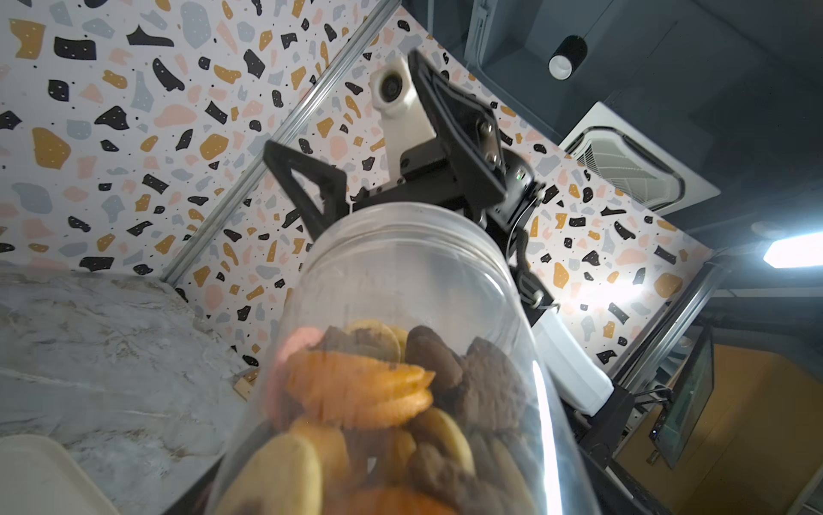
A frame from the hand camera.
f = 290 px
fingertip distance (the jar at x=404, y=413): 4.7 centimetres
